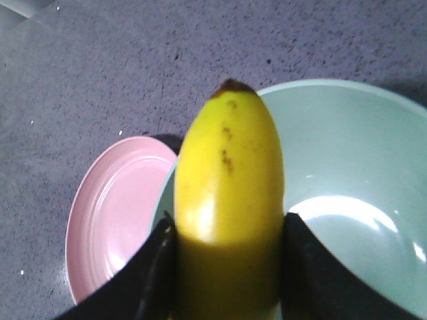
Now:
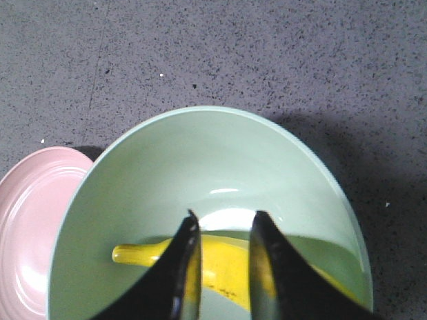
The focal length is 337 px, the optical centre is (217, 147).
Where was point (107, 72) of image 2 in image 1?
[176, 57]
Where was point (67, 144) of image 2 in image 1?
[143, 134]
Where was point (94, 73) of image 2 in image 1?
[163, 60]
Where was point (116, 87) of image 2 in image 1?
[186, 72]
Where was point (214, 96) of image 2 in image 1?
[291, 69]
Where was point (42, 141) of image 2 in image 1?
[120, 132]
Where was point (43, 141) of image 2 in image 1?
[121, 133]
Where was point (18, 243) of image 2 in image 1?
[106, 231]
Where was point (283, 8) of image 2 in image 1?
out of view
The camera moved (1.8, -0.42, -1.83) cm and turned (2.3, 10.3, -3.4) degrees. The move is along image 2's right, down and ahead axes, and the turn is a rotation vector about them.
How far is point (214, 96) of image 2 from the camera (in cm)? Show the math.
Match in image 1: (291, 69)
Lens distortion: small
Without the rotation = (291, 69) rotated by (-2.3, -10.3, 3.4) degrees = (233, 87)
Parallax in x = 233 - 214 = 19 px
Pixels from centre = 233 - 217 = 16 px
Depth = (focal length · move right - pixels from centre · move ahead) / parallax = (337 · 1.8 - 16 · (-1.83)) / 19 = (606.6 - (-29.28)) / 19 = 635.88 / 19 = 33.5 cm
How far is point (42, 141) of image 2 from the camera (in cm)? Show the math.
Match in image 1: (120, 132)
Lens distortion: small
Without the rotation = (120, 132) rotated by (-2.3, -10.3, 3.4) degrees = (51, 137)
Parallax in x = 51 - 42 = 9 px, too small to triangulate
Depth by eye ≈ 42.9 cm
